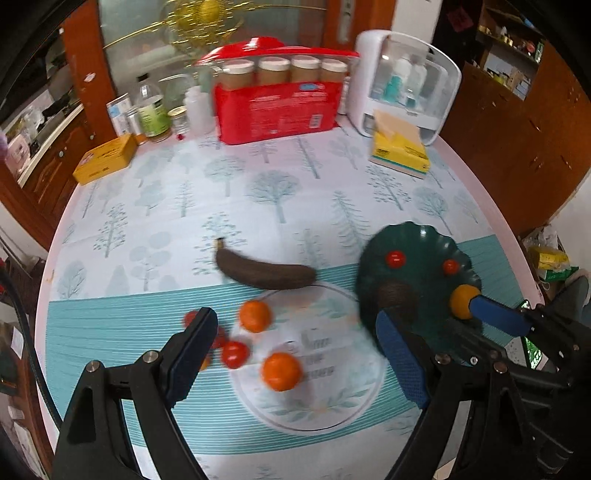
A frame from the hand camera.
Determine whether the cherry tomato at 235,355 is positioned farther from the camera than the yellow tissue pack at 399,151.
no

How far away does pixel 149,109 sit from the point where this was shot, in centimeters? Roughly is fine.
About 38 cm.

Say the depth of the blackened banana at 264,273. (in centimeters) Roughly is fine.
It's about 27 cm away.

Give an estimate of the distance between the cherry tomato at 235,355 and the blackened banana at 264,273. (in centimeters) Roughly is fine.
roughly 10 cm

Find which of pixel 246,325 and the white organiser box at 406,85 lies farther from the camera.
the white organiser box at 406,85

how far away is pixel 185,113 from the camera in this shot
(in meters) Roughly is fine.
That's 0.43 m.

